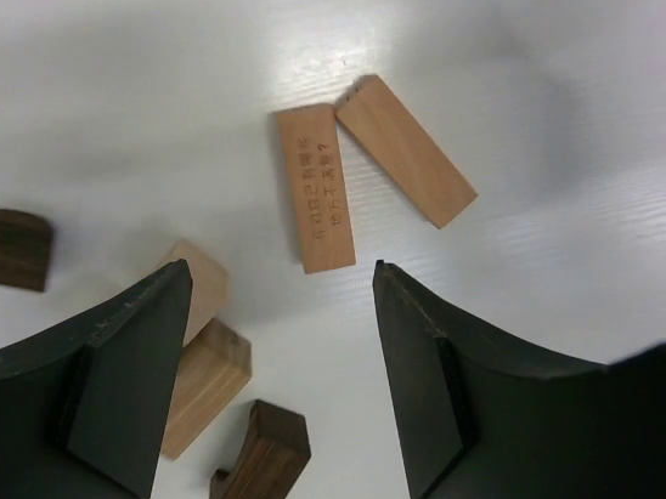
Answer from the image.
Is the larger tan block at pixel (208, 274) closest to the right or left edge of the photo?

left

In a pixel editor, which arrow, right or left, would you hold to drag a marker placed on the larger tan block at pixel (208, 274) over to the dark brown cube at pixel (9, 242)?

left

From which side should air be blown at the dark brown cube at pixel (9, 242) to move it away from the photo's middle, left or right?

right

